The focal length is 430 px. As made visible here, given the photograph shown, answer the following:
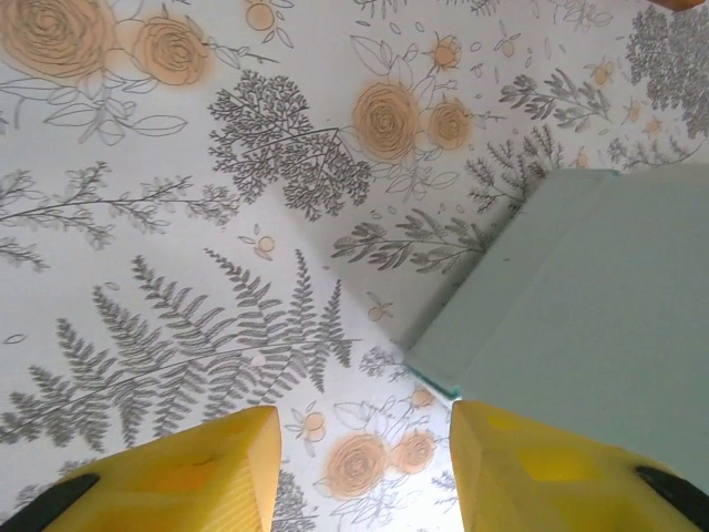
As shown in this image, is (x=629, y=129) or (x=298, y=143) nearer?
(x=298, y=143)

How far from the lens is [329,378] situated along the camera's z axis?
234 millimetres

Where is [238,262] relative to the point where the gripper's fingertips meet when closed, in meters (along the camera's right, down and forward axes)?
(-0.058, -0.036, 0.110)

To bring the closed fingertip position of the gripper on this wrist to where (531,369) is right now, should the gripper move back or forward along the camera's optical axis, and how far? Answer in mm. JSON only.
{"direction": "forward", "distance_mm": 100}

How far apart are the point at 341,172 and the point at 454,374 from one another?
118 millimetres

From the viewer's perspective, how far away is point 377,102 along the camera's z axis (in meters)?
0.225

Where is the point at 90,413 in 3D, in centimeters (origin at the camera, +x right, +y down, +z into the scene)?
(-11.5, 6.3, 18.3)

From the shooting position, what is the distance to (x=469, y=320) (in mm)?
237

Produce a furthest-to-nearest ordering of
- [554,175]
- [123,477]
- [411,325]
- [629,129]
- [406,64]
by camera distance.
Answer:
[629,129], [554,175], [411,325], [406,64], [123,477]

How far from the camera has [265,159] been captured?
0.202 metres

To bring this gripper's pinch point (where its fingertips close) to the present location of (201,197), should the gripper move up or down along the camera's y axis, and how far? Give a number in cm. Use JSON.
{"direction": "up", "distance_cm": 6.5}

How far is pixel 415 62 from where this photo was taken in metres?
0.232

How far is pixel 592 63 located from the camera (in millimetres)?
295

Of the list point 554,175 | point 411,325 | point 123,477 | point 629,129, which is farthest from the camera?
point 629,129

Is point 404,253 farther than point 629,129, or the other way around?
point 629,129

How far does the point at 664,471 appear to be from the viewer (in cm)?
6.2

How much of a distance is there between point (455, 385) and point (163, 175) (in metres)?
0.167

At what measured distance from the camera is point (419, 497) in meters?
0.277

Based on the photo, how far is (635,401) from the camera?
6.27 inches

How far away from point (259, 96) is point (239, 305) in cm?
9.7

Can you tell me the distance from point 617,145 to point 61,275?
0.359 m

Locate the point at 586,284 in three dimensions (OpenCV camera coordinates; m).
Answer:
(0.109, 0.008, 0.204)

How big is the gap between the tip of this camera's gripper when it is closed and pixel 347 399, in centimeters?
15.3

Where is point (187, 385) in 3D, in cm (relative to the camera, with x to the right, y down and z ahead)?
(-7.9, 5.5, 20.0)

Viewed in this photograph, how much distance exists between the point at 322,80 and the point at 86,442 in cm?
19.6
